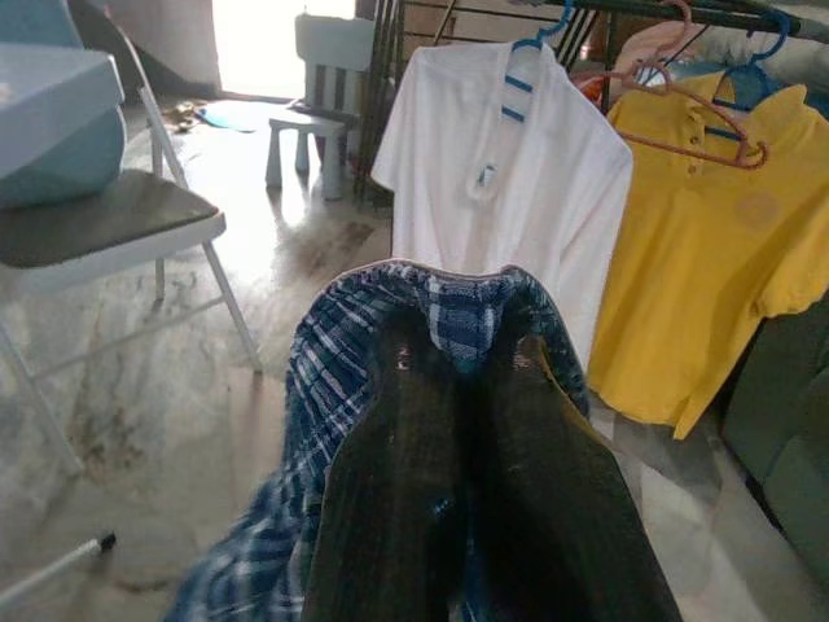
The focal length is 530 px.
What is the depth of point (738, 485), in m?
1.078
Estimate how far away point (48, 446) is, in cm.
96.8
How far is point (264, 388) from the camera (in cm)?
113.6
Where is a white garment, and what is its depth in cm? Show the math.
Pixel: (496, 191)
Edges: (376, 161), (619, 218)
Size in the image = √((619 - 376)² + (218 - 161)²) = 250 px
Actual size ≈ 41.5 cm
Distance = focal length · actual size / size in the image = 530 · 41.5 / 250 = 88.0 cm
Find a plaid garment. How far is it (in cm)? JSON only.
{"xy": [334, 363], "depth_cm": 11.9}
